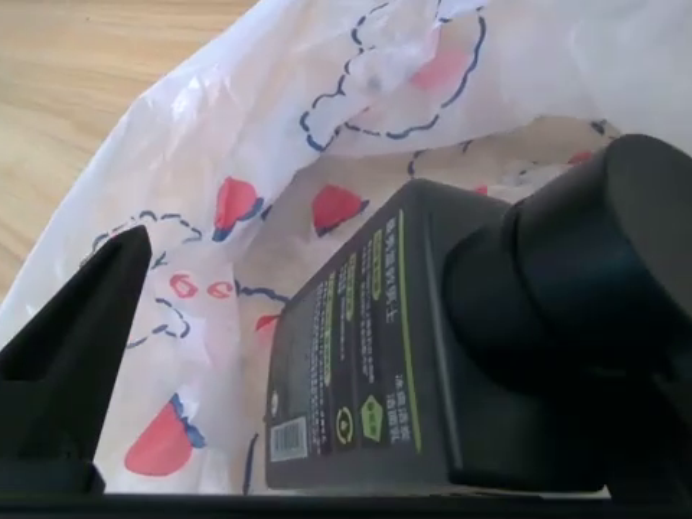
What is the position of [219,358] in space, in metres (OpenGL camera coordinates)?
(-0.046, -0.036, -0.167)

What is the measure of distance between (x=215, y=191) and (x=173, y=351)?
0.07m

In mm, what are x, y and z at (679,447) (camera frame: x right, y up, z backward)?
(47, -27, -72)

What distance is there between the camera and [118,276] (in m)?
0.09

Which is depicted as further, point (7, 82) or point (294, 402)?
point (7, 82)

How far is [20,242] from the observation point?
29.7 cm

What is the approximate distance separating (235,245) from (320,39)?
0.09m

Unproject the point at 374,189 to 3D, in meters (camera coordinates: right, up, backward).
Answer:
(0.012, 0.031, -0.213)

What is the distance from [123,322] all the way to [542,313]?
0.08 meters

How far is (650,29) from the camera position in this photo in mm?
147

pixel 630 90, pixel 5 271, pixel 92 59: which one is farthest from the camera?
pixel 92 59

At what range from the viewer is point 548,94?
183 millimetres

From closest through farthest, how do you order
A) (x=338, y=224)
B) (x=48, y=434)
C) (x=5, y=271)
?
(x=48, y=434)
(x=338, y=224)
(x=5, y=271)

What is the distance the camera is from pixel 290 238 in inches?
8.11

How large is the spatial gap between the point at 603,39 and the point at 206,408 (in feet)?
0.58

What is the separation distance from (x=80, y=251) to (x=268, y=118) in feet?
0.28

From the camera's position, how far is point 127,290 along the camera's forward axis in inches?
3.85

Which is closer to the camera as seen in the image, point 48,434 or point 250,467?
point 48,434

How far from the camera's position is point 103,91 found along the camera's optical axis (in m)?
0.35

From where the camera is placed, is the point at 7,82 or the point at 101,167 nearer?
the point at 101,167

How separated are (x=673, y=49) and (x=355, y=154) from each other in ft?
0.36

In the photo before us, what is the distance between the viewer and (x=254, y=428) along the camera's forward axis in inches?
6.49

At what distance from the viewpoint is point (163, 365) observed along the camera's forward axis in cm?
16.0
